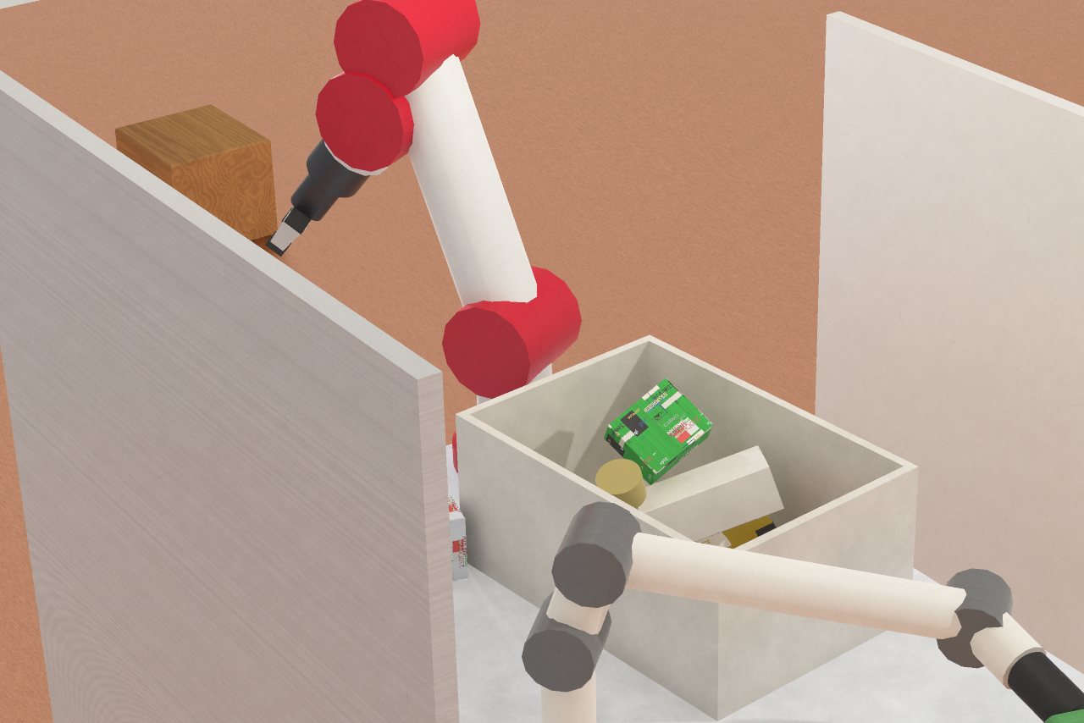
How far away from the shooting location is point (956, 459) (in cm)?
288.0

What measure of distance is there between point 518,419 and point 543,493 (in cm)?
14.5

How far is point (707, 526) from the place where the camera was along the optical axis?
239.2 centimetres

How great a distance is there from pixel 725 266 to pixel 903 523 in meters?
2.90

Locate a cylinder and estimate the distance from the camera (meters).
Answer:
[622,481], 2.400 meters

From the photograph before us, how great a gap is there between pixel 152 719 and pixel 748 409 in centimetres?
66.6

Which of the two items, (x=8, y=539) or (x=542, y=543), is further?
(x=8, y=539)

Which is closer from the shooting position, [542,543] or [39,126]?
[39,126]

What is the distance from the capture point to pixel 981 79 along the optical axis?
8.731 ft

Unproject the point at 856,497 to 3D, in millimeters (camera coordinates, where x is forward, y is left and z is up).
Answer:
(2287, -292, -126)

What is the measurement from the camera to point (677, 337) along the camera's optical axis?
4935 millimetres

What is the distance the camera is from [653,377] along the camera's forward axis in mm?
2598

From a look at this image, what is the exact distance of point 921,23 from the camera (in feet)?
21.52

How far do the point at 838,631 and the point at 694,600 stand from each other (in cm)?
18.3

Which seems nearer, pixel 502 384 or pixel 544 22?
pixel 502 384

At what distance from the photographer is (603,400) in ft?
8.43

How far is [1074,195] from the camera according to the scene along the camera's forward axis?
259.3 centimetres

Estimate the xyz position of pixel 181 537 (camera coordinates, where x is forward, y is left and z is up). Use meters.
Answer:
(2.123, 0.311, -0.151)
